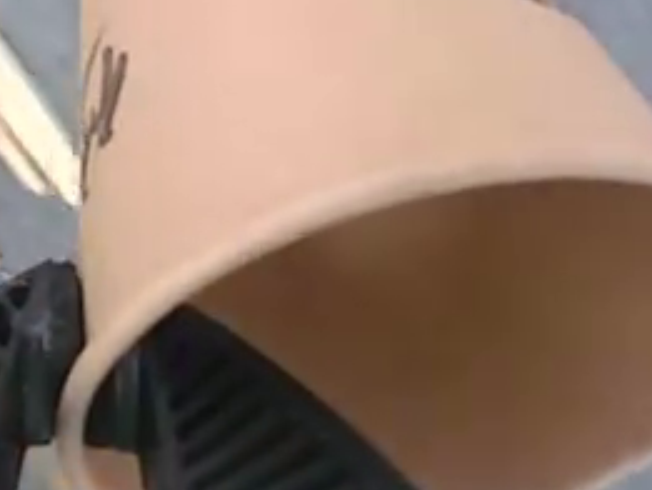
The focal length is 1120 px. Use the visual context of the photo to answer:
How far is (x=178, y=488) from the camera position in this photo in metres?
0.10

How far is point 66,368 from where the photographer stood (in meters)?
0.12

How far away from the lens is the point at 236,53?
0.12 metres

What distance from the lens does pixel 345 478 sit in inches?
3.95

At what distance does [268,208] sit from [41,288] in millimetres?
36

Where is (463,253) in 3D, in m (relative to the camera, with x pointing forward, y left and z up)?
(0.186, -0.022, -0.001)

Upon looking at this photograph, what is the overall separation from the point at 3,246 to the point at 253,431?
0.692 feet

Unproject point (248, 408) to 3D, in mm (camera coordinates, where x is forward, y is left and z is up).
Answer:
(109, 7, -15)

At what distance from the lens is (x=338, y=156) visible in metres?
0.10

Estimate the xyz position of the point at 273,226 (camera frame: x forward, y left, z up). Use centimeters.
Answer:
(10.1, 0.5, 0.2)

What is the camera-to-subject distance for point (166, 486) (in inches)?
3.97

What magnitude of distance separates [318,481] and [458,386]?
3.28 inches

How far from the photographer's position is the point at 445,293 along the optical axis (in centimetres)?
18.7

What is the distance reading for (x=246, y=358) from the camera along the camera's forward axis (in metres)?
0.12

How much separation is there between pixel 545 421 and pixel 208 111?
0.256ft

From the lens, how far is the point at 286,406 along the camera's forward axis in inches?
4.28

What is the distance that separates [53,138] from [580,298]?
0.17m
